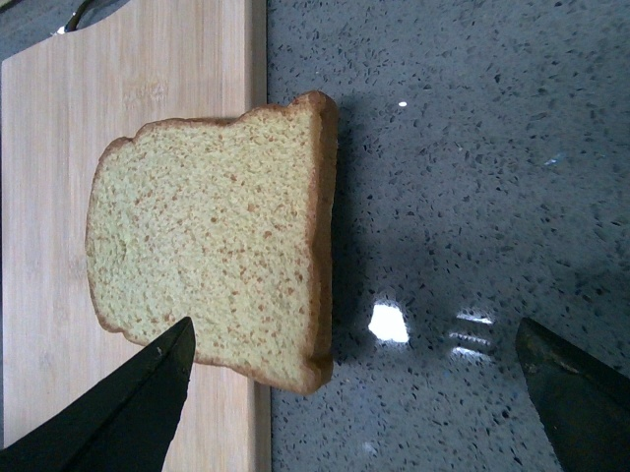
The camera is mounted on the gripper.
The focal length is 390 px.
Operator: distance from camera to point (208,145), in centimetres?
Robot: 16.9
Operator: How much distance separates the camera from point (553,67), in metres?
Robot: 0.125
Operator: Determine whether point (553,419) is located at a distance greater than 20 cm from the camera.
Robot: No
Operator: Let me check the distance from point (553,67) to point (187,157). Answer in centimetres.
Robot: 14.4
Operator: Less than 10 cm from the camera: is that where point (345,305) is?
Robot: No
